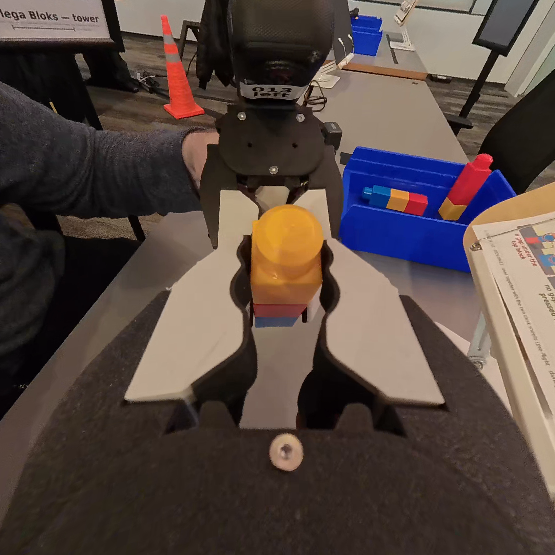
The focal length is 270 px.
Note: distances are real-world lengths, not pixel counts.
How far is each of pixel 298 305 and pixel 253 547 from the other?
4.02 inches

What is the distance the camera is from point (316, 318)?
399 mm

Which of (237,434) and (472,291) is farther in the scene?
(472,291)

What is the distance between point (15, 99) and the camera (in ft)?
0.963

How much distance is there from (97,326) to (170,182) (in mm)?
219

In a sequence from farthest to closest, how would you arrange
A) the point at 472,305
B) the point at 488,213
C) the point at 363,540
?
the point at 472,305, the point at 488,213, the point at 363,540

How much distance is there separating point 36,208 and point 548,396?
554 mm

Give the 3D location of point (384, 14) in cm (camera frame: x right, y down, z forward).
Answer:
(148.0, -364.3, 355.1)

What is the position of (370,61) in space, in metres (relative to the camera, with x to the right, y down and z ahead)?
(0.536, -1.247, 1.494)

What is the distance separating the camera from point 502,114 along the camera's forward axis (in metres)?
3.250

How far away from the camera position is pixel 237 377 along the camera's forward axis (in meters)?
0.072

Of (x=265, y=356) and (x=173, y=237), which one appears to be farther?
(x=173, y=237)

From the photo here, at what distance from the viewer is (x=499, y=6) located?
3.887 ft

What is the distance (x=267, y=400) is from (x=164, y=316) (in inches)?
10.90

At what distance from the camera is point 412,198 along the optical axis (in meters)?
0.553

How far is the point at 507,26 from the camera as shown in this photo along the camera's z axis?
1166 mm

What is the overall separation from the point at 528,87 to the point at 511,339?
5.640 metres

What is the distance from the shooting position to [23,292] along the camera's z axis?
346 mm

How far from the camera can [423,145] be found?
90.3cm

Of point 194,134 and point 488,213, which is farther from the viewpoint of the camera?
point 488,213

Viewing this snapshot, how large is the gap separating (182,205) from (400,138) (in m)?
0.905

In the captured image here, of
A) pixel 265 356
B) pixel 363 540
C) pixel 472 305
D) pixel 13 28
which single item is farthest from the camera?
pixel 13 28

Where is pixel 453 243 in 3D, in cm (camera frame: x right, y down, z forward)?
(28.0, -5.6, 42.6)
